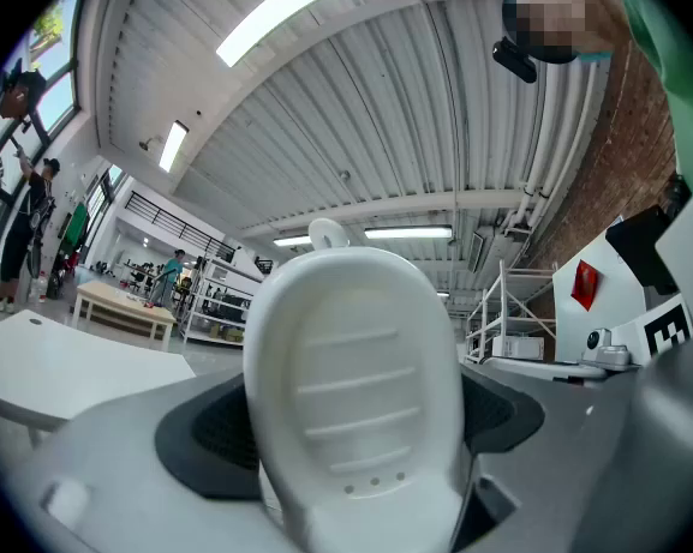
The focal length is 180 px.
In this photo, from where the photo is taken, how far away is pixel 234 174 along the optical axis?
239.0cm

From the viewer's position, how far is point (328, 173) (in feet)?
6.997

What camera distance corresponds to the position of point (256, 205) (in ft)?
10.418

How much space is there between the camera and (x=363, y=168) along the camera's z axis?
6.402 feet

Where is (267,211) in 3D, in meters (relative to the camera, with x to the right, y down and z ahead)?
(-1.564, -1.273, 3.314)

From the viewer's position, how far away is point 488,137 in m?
1.124

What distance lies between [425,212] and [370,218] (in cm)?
89.5

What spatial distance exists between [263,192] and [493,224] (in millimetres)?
3626

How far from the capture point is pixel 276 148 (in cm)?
185.2

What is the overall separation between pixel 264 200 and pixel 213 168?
1.033 meters

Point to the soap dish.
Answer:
(359,337)

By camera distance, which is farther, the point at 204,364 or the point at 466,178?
the point at 204,364

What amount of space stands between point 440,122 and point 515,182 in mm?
1124

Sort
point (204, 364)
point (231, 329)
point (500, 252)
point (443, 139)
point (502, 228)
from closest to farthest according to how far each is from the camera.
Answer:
point (443, 139)
point (502, 228)
point (500, 252)
point (204, 364)
point (231, 329)

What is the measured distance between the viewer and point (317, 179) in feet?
7.451

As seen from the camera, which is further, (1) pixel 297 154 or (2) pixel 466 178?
(1) pixel 297 154

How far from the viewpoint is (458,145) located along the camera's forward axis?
4.384 feet

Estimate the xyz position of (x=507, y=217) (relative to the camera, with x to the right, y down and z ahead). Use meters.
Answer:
(1.976, -0.744, 1.698)
